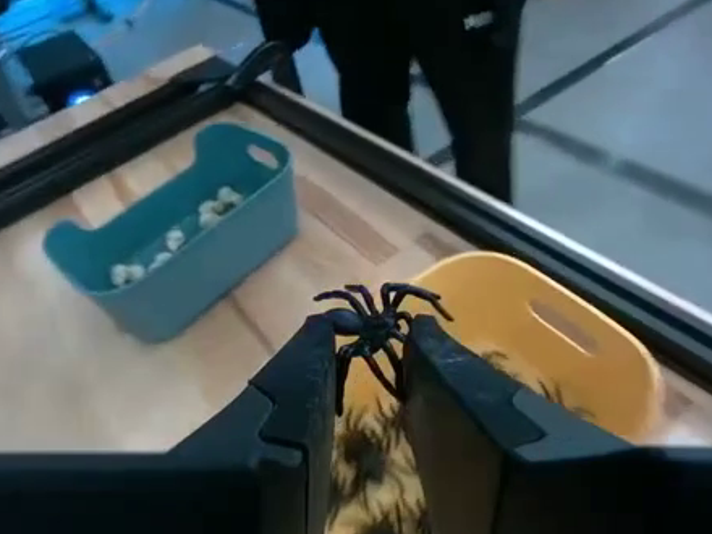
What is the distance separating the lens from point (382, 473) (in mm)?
240

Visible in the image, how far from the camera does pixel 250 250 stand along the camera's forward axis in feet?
1.10

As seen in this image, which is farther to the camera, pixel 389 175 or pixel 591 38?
pixel 591 38

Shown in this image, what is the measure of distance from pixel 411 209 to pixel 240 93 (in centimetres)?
25.2

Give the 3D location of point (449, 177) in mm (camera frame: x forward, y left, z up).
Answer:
(369, -64, 62)

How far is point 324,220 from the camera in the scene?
0.38 m

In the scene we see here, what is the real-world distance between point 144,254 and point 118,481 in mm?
373

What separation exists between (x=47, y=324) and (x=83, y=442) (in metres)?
0.11

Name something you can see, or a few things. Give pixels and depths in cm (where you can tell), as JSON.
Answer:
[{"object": "blue tray", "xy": [178, 235]}, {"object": "orange tray", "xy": [575, 355], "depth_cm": 23.3}]

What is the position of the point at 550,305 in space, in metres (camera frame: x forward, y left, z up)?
(0.237, -0.086, -0.017)

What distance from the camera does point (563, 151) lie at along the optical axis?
5.539 ft

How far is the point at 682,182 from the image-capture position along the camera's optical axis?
1.51m

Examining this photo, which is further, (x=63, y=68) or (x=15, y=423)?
(x=63, y=68)

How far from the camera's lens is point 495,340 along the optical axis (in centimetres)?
27.1

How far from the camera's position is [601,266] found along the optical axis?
0.29 metres

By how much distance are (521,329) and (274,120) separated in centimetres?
32.5

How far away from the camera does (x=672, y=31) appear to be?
2.08 metres

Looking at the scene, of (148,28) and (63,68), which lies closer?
(63,68)
